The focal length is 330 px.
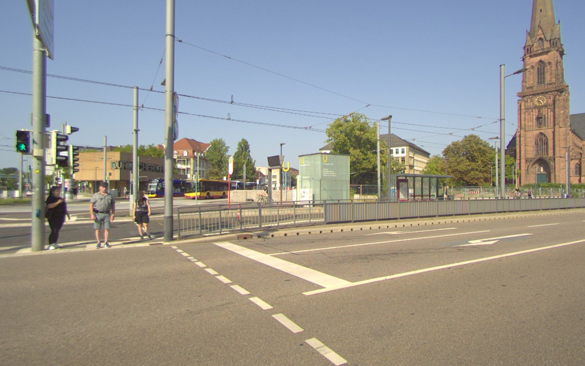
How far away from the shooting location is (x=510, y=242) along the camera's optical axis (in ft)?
28.3

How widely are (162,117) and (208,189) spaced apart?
138 feet

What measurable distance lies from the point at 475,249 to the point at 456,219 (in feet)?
30.9

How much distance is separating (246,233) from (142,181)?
199 feet

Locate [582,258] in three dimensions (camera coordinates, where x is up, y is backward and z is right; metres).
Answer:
(-1.49, -6.72, 5.98)

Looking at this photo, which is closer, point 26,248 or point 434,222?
point 26,248

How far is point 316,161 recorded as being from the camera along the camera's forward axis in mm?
26510

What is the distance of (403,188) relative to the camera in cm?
3120

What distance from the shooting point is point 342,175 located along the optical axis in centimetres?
2773

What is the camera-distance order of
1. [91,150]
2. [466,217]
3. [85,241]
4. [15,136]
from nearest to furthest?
[15,136], [85,241], [466,217], [91,150]

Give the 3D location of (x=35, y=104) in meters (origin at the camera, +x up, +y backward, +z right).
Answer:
(1.92, -8.36, -6.55)

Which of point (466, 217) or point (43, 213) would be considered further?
point (466, 217)

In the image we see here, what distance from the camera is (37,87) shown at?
330 inches

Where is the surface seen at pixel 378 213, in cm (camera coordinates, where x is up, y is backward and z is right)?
(-132, -1456, 383)

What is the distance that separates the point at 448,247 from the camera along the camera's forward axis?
25.9 feet

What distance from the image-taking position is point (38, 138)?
8481mm

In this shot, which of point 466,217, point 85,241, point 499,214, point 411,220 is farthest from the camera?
point 499,214

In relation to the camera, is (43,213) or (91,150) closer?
(43,213)

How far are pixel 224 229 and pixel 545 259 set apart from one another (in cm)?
878

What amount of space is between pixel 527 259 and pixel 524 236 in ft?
12.7

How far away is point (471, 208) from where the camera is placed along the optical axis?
18485 mm

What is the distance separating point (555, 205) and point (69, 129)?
1278 inches

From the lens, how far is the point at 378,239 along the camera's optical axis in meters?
9.52
